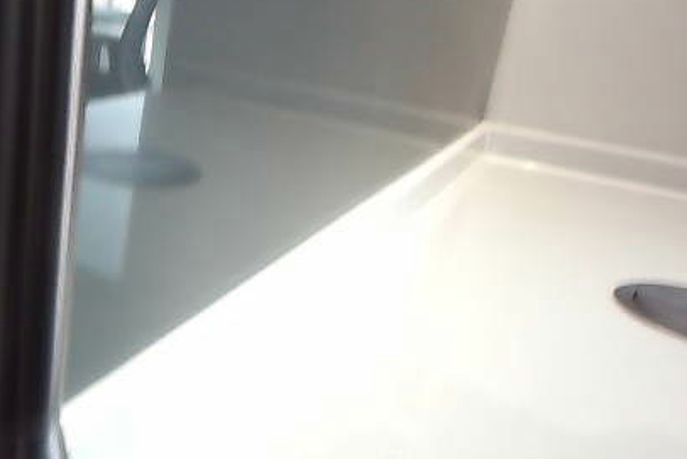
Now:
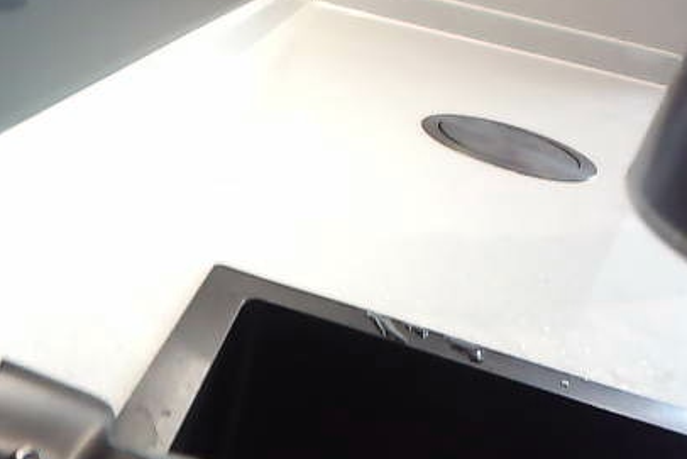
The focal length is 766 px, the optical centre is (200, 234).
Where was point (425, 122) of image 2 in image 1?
[618, 294]
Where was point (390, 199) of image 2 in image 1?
[581, 387]
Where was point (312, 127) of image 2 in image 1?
[489, 299]
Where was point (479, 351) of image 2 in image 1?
out of view
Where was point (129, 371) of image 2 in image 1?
out of view
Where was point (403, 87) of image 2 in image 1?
[590, 249]
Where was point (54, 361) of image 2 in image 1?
out of view
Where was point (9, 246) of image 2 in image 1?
[180, 438]
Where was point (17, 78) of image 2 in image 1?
[194, 273]
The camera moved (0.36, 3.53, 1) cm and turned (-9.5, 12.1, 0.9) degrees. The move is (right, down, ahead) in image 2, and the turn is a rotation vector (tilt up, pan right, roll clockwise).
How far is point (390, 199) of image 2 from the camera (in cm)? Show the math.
Same point in image 1: (581, 387)
Lens distortion: small
Corrected for the turn = (581, 387) rotated by (9.5, -12.1, -0.9) degrees = (392, 247)
Disparity in y = 247 - 199 = 48 px
Pixels from centre = 247 - 234 = 13 px
Depth = (focal length * move down - pixels from centre * move ahead) / disparity = (766 * 3.53 - 13 * 1) / 48 = (2703.98 - 13) / 48 = 2690.98 / 48 = 56.1 cm
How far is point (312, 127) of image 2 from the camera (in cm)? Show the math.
Same point in image 1: (489, 299)
Lens distortion: small
Corrected for the turn = (489, 299) rotated by (9.5, -12.1, -0.9) degrees = (315, 168)
Disparity in y = 168 - 127 = 41 px
Pixels from centre = 168 - 234 = -66 px
Depth = (focal length * move down - pixels from centre * move ahead) / disparity = (766 * 3.53 - (-66) * 1) / 41 = (2703.98 - (-66)) / 41 = 2769.98 / 41 = 67.6 cm
